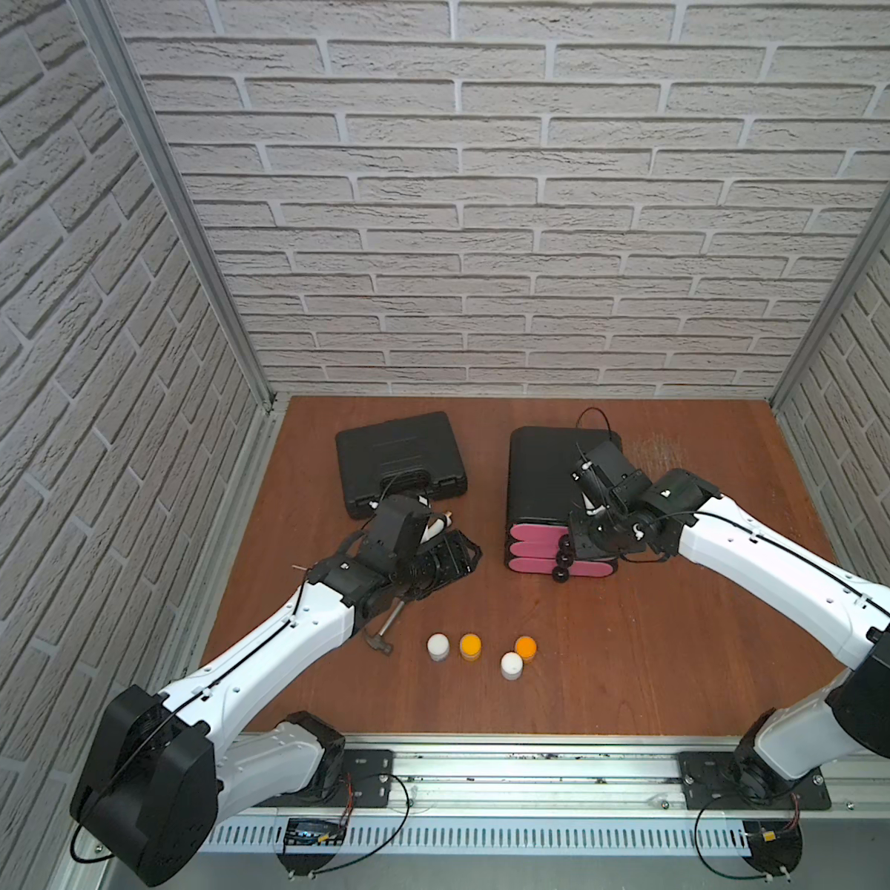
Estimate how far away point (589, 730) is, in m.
0.806
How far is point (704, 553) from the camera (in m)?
0.533
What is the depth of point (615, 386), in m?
1.248
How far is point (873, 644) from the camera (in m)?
0.430
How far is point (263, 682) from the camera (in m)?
0.470
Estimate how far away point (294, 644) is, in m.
0.507
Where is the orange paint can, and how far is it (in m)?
(525, 646), 0.856 m
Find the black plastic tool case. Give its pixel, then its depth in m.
(426, 447), 1.076 m
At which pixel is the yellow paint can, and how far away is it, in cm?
(470, 647), 84.5 cm
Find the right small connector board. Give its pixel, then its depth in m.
(774, 845), 0.725 m
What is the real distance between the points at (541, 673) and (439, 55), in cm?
92.7
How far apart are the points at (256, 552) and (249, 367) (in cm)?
41.9
